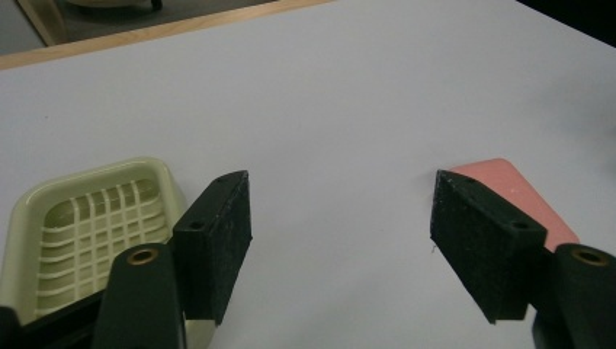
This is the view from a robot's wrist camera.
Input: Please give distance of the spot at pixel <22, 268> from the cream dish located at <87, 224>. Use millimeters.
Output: around 38 millimeters
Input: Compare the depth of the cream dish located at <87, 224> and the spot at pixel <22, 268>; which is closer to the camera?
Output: the spot at pixel <22, 268>
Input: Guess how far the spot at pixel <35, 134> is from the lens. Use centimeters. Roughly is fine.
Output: around 25 centimeters
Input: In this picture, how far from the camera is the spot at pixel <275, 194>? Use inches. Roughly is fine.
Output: around 9 inches
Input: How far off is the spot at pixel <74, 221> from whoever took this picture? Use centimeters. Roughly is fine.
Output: around 19 centimeters
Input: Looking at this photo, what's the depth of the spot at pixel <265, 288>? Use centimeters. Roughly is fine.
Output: around 19 centimeters
